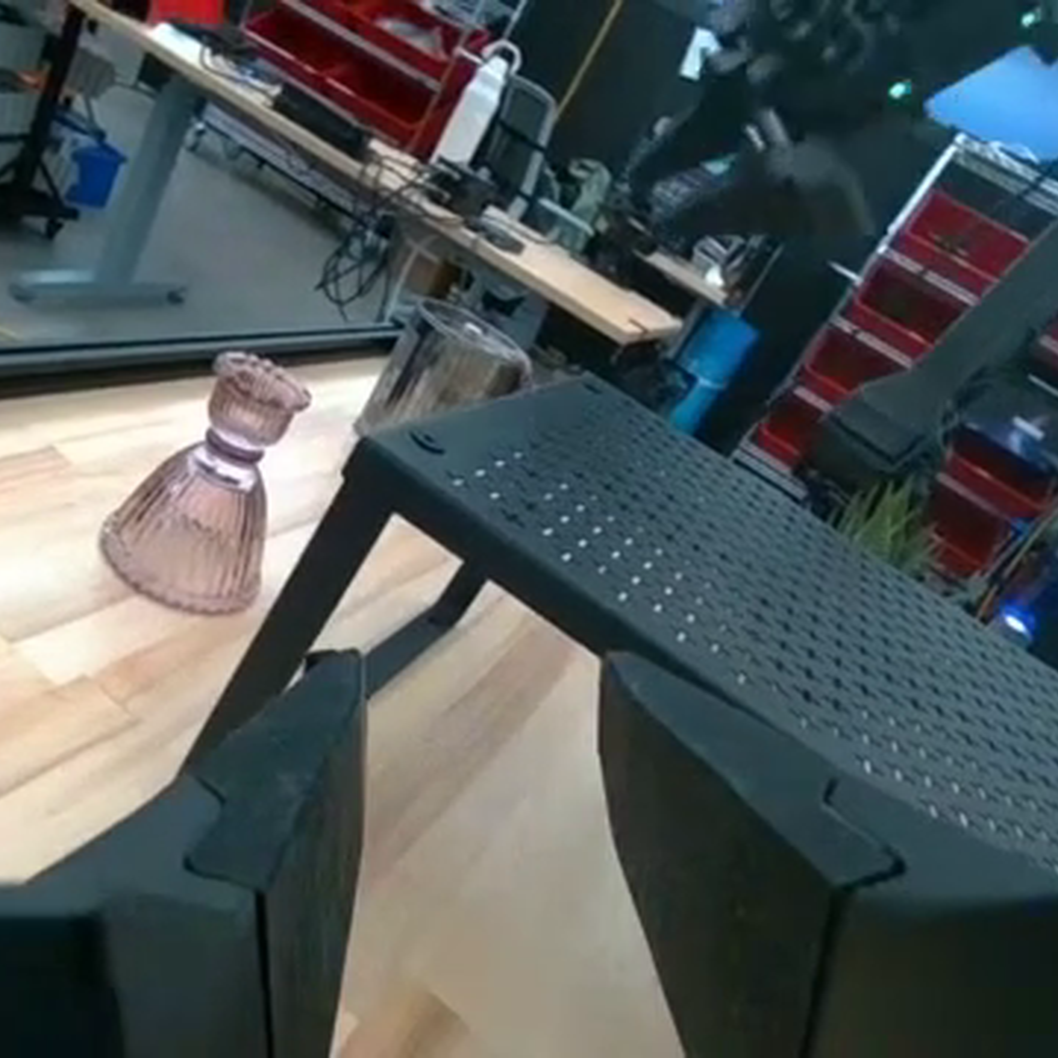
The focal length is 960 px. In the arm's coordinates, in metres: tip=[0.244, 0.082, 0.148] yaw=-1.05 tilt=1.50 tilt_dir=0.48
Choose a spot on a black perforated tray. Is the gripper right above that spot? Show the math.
Black perforated tray: at (624, 530)
Going straight down, the gripper lands: below the picture
Gap right in the picture: about 0.066 m
Gap up in the picture: about 0.150 m
Picture right, in the arm's axes = (cos(yaw), sin(yaw)) = (cos(-1.05), sin(-1.05)) = (0.498, -0.867)
Picture up, in the arm's axes = (-sin(yaw), cos(yaw)) = (0.867, 0.498)
Move = gap right * picture right + gap up * picture up = 0.066 * (0.498, -0.867) + 0.150 * (0.867, 0.498) = (0.163, 0.017) m
Goal = tip + move = (0.244, 0.082) + (0.163, 0.017) = (0.407, 0.099) m
Distance to move = sqrt(0.163^2 + 0.017^2) = 0.164 m
Lined up (within 0.02 m)? 0.164 >= 0.02, so no
